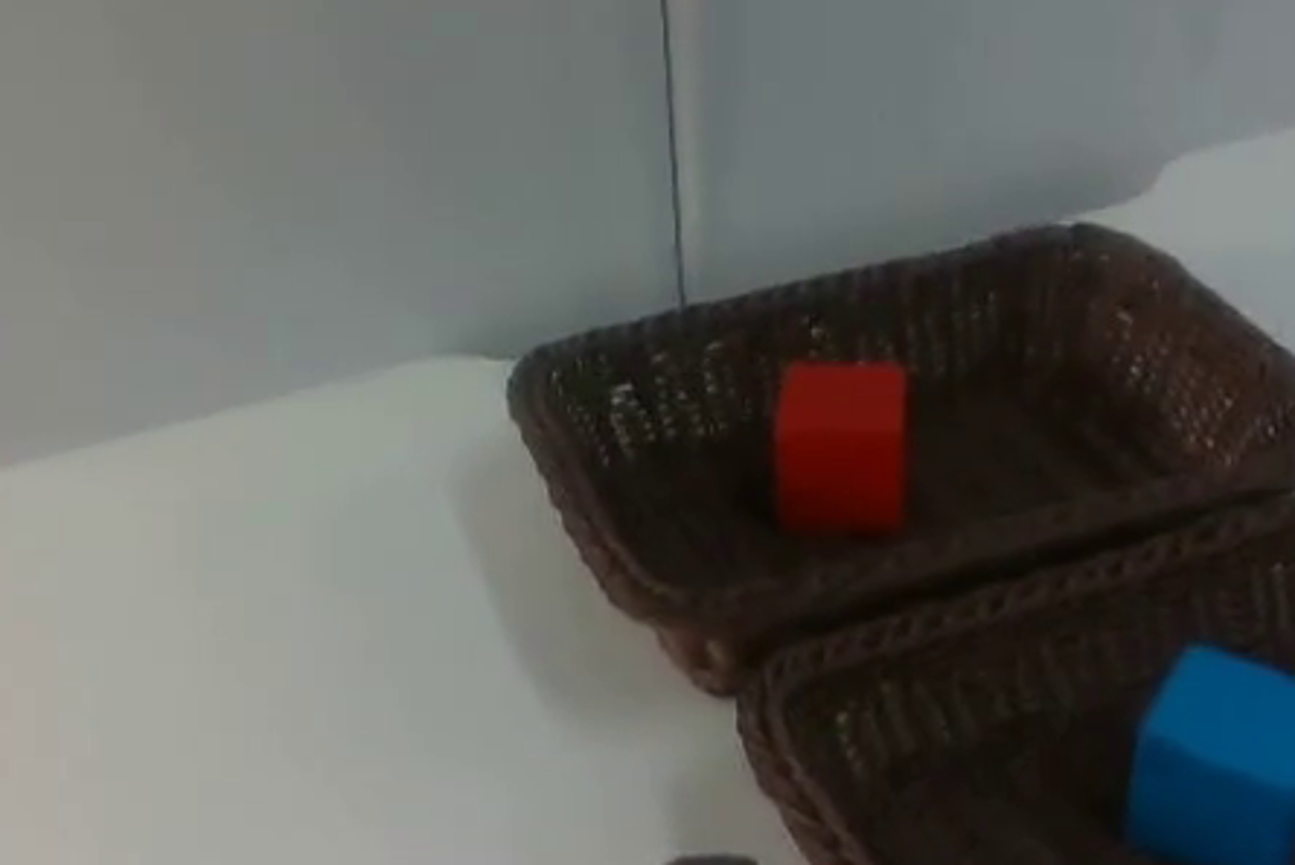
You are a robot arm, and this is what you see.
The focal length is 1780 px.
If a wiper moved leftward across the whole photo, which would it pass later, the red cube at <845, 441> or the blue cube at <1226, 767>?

the red cube

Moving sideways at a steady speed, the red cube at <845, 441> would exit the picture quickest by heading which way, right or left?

right

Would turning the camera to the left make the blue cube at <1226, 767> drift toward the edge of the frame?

yes

